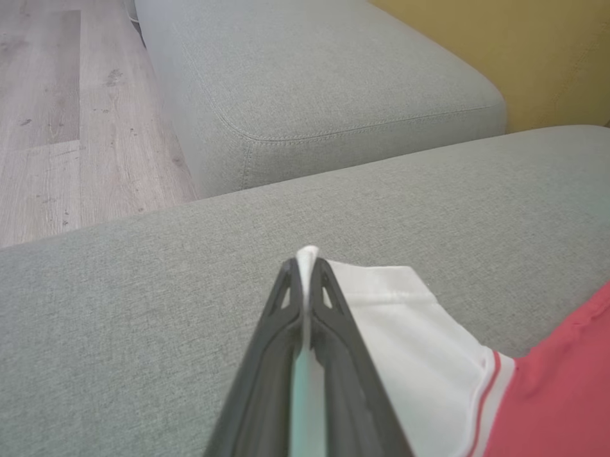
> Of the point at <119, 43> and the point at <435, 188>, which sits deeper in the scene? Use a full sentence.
In terms of distance to the camera, between the point at <119, 43> and the point at <435, 188> the larger belongs to the point at <119, 43>.
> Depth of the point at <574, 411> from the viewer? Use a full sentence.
In camera coordinates, the point at <574, 411> has a depth of 16.3 cm.
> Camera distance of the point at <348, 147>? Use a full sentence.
From the lens, the point at <348, 147> is about 44.8 cm away.
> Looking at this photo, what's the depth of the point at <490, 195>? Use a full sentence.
The distance from the camera to the point at <490, 195> is 30.2 cm.
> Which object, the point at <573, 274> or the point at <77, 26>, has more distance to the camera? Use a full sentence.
When the point at <573, 274> and the point at <77, 26> are compared by camera distance, the farther is the point at <77, 26>.
